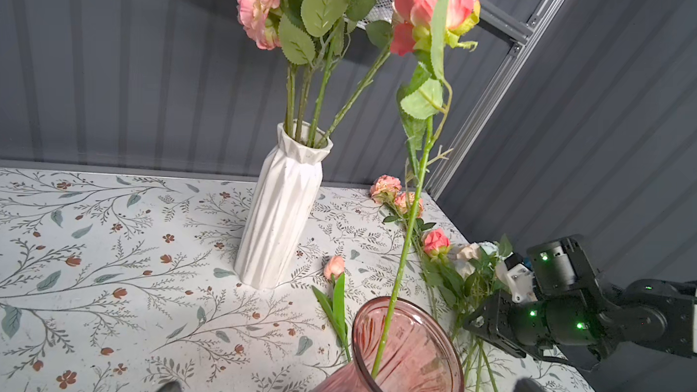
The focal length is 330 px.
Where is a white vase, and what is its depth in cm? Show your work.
Location: (281, 211)
Edges: (251, 199), (307, 219)
Size in pixels = √((307 − 251)² + (219 − 199)²) = 59 px
Actual size ≈ 7.7 cm
Distance from the camera = focal length × actual size ÷ size in pixels = 330 × 7.7 ÷ 59 = 43.1 cm
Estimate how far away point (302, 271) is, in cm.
57.7
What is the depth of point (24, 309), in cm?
36.8
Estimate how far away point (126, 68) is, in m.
0.52
